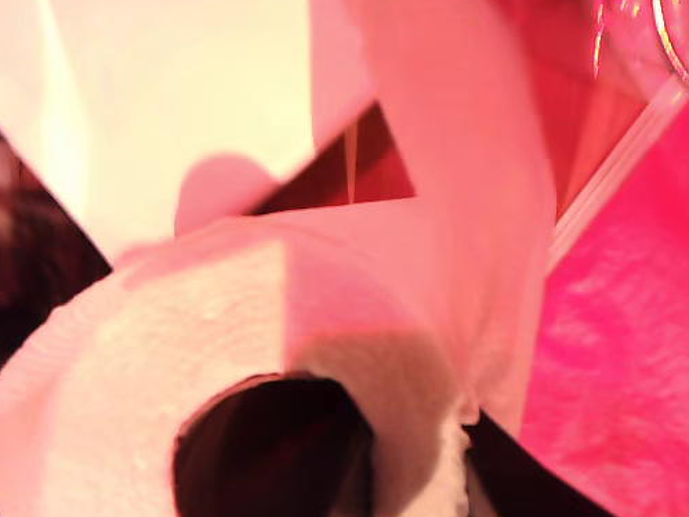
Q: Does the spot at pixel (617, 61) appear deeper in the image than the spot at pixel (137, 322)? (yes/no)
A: Yes
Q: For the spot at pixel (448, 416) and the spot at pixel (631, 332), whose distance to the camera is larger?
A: spot at pixel (631, 332)
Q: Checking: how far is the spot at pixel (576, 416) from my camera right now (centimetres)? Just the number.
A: 29.6
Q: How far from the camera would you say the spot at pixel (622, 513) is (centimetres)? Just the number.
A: 29.2
